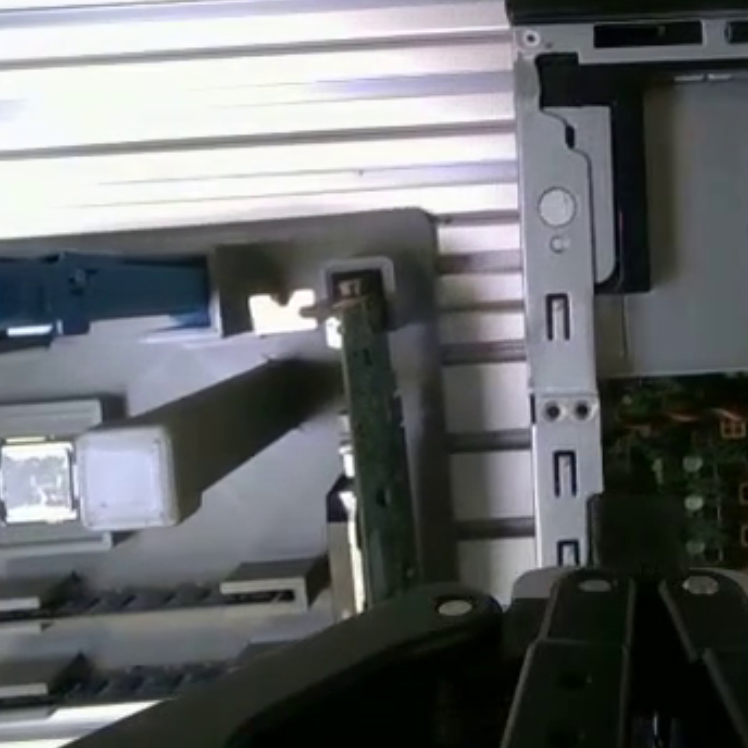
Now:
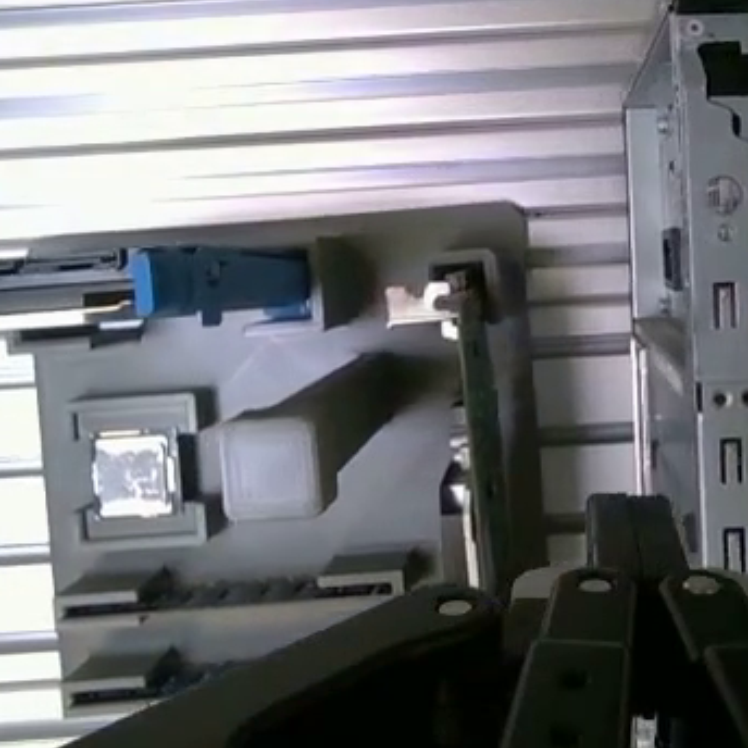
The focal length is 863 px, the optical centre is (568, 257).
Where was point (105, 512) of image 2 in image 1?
[11, 518]
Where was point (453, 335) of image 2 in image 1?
[337, 343]
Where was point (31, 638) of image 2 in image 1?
out of view
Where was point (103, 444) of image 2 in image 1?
[8, 450]
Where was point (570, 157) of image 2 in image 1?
[479, 164]
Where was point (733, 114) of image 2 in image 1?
[567, 125]
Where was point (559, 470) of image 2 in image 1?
[468, 476]
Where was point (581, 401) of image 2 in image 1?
[489, 407]
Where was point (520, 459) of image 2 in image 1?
[429, 466]
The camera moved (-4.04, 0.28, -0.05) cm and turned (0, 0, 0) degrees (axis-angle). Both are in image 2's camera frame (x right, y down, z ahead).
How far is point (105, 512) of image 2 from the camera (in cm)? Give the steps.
Same point in image 1: (11, 518)
Lens distortion: too large to triangulate
Estimated depth ≈ 36.0 cm
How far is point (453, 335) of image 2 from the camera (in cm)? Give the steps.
Same point in image 1: (337, 343)
Lens distortion: small
Corrected for the turn = (337, 343) rotated by (0, 0, 0) degrees = (337, 343)
Parallax in x = 337 − 453 = -116 px
Pixels from centre = 337 − 568 = -231 px
Depth = (focal length × move right − pixels from centre × move ahead) / parallax = (863 × (-4.04) − (-231) × (-0.05)) / (-116) = (-3486.52 − 11.55) / (-116) = -3498.07 / (-116) = 30.2 cm
